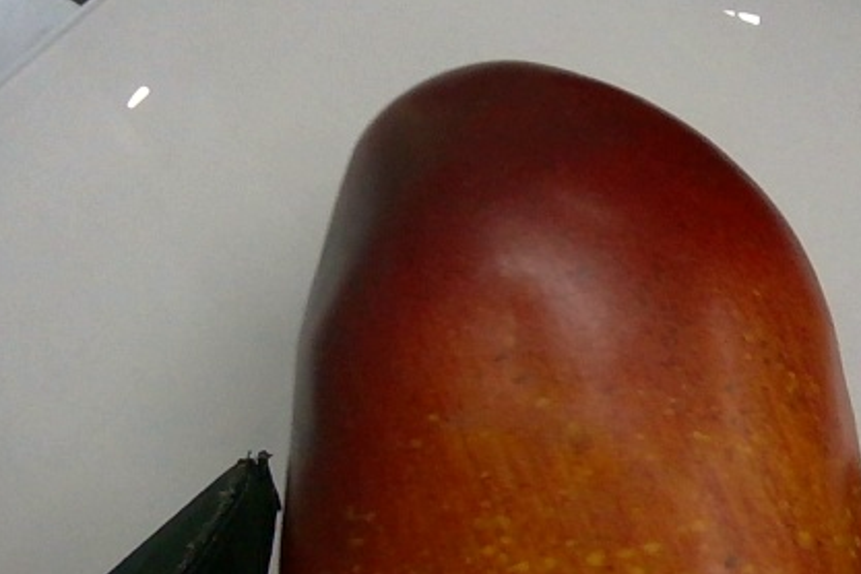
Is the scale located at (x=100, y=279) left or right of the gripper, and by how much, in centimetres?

10.0 centimetres left

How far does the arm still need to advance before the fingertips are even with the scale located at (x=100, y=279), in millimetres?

75 millimetres

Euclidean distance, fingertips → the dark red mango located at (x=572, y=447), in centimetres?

3.4 centimetres

